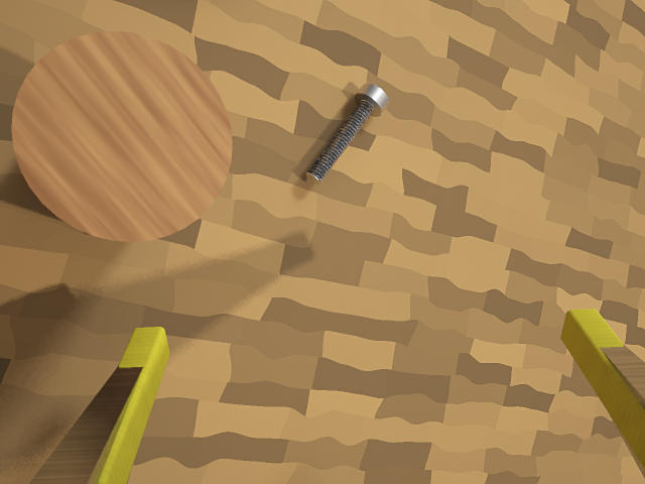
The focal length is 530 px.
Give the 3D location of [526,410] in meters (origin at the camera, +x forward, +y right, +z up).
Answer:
(0.237, 0.092, -0.076)

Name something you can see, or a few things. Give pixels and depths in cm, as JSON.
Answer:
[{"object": "cylinder", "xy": [122, 136], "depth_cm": 9.2}, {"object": "bolt", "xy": [366, 107], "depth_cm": 18.3}]

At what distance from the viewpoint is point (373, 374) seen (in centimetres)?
19.9

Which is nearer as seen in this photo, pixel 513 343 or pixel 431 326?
pixel 431 326

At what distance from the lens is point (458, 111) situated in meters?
0.211

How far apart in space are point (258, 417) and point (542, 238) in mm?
147

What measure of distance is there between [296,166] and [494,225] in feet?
0.307

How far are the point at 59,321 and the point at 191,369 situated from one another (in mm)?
42

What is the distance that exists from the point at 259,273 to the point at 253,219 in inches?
0.72

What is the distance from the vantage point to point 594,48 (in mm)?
246

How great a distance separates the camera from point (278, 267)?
180mm

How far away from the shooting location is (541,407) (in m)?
0.241

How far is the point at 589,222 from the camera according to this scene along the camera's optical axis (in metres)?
0.250

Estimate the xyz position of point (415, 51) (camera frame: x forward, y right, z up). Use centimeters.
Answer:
(20.1, 3.5, 7.2)

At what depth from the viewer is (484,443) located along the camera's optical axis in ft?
0.743

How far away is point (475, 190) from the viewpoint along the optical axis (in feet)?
0.713

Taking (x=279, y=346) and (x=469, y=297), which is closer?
(x=279, y=346)

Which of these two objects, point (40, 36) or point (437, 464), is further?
point (437, 464)
